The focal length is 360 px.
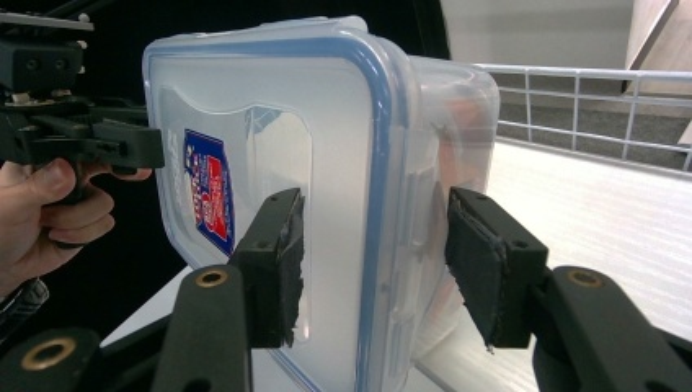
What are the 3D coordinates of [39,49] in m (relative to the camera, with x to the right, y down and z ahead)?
(-0.197, -0.094, 0.228)

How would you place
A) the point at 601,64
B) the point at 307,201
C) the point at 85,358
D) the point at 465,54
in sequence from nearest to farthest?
the point at 85,358, the point at 307,201, the point at 601,64, the point at 465,54

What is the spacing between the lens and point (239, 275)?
0.068 meters

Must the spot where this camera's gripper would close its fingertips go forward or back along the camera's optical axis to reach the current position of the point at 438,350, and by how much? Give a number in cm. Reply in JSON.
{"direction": "forward", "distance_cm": 3.9}

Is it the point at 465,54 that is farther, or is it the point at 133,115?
the point at 465,54

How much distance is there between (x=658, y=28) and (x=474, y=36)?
0.767 m

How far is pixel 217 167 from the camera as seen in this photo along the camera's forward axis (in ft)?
0.609

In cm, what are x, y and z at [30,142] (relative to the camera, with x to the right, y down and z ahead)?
(-17.6, -2.9, 19.6)

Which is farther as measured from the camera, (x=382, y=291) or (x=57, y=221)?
(x=57, y=221)

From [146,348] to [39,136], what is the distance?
8.17 inches

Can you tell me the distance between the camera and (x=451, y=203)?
99mm

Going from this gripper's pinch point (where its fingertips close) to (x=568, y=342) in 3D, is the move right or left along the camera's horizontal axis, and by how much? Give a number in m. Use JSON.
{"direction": "right", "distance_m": 0.028}

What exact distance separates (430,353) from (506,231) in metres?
0.095

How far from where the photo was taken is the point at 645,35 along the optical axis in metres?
1.445

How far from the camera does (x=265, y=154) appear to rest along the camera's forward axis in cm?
14.4

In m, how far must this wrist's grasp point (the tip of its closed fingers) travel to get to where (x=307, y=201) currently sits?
0.022

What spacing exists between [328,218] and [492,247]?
47 mm

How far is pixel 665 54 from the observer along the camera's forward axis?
144.7 centimetres

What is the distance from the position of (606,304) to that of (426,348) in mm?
102

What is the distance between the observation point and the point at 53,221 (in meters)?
0.253

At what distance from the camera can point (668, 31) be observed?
1.539m

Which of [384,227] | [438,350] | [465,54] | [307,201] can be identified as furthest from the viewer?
[465,54]

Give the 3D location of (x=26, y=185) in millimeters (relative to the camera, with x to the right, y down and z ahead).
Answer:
(-204, -7, 226)

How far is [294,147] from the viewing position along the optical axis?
11.8 cm

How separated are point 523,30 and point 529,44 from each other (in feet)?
0.233

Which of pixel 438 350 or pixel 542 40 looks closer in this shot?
pixel 438 350

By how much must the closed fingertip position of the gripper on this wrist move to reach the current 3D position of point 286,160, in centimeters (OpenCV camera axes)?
(-3.0, -1.9, 1.4)
